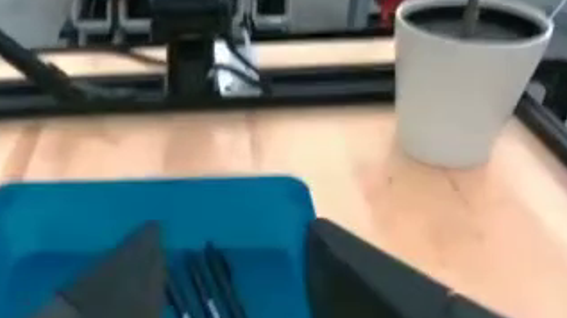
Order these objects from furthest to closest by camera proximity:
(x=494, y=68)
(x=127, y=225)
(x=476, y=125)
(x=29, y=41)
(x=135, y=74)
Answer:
(x=29, y=41) → (x=135, y=74) → (x=476, y=125) → (x=494, y=68) → (x=127, y=225)

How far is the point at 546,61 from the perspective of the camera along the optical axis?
0.704 m

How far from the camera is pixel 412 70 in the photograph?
0.560 metres

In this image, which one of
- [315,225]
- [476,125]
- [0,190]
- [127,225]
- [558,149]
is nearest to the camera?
[315,225]

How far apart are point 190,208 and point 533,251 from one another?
28.1 centimetres

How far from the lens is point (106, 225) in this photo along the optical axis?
0.458m

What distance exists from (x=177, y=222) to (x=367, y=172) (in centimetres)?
20.8

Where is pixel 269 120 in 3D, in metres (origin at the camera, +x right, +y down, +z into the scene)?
(-0.019, -0.044, 0.663)

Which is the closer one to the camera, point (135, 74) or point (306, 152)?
point (306, 152)

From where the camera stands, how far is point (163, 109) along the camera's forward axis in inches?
25.99

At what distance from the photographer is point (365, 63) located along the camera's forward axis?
745mm

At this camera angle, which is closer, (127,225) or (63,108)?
(127,225)

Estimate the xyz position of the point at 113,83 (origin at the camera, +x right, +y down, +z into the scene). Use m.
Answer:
(-0.209, -0.093, 0.684)

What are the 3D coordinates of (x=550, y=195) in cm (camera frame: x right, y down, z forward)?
(23.6, 3.3, 57.5)

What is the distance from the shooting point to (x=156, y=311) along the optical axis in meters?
0.089

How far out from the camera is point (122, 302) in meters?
0.069

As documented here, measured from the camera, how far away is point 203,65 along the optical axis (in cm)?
65.5

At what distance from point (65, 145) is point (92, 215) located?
17.7cm

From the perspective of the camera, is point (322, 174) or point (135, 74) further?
point (135, 74)

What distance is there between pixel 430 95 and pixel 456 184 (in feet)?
0.293

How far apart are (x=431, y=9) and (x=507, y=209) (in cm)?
20.4

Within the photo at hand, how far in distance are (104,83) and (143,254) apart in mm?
634

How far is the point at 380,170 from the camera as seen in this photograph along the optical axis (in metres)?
0.593
